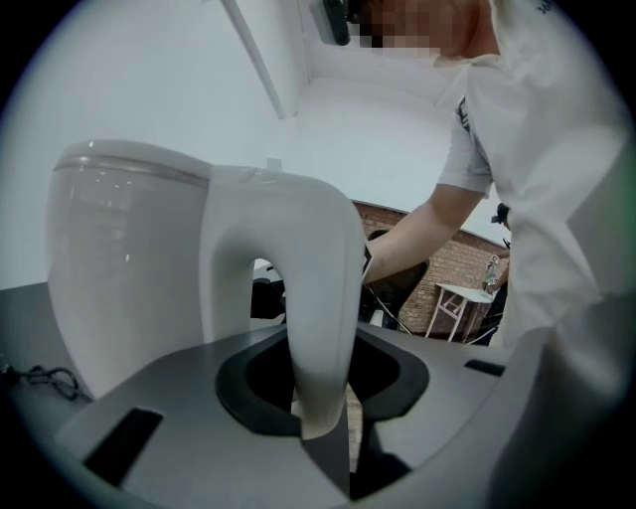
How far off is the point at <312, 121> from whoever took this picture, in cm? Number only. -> 127.6
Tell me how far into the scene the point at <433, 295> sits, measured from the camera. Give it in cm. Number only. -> 134.1
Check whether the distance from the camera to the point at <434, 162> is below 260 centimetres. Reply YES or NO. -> YES
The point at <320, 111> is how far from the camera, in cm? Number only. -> 126.0
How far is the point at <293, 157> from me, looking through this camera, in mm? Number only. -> 1320
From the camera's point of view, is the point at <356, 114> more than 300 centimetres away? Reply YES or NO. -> NO
